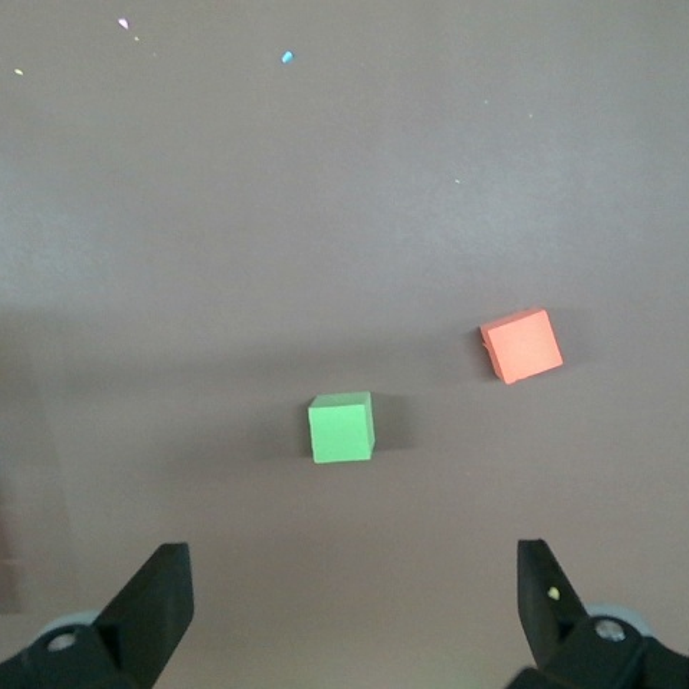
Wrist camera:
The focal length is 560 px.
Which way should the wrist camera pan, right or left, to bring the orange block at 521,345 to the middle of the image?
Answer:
Right.
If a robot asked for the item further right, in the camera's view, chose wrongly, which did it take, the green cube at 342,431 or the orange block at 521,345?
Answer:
The green cube.
